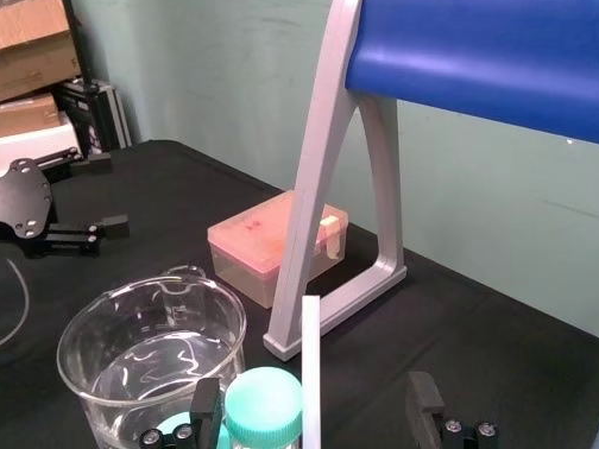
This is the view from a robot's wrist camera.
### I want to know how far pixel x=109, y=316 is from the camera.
26.6 centimetres

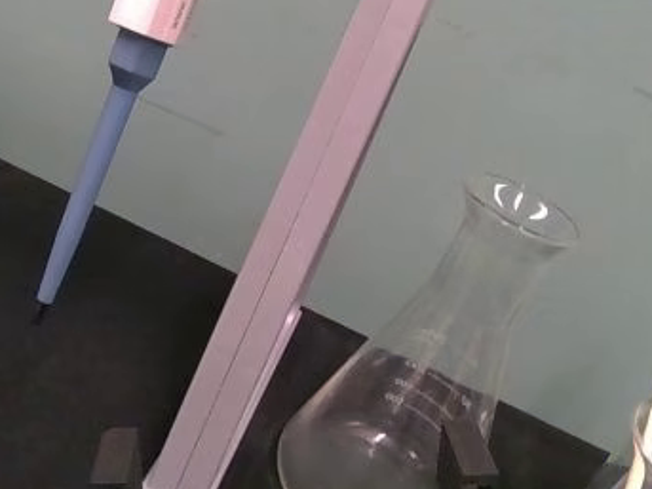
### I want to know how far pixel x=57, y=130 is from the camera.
74.6 centimetres

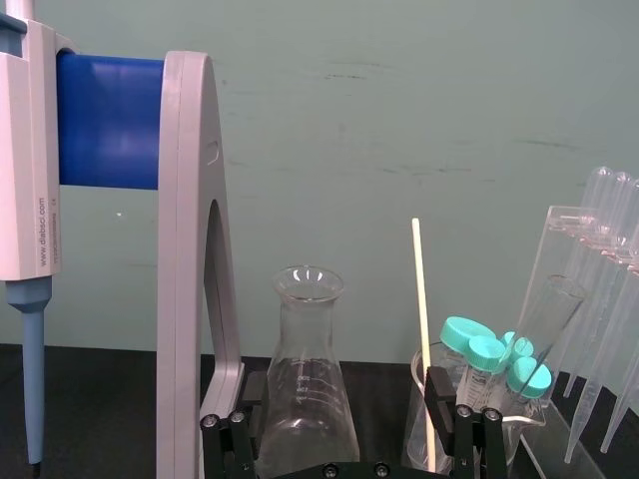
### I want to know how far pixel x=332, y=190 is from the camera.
59.6 centimetres

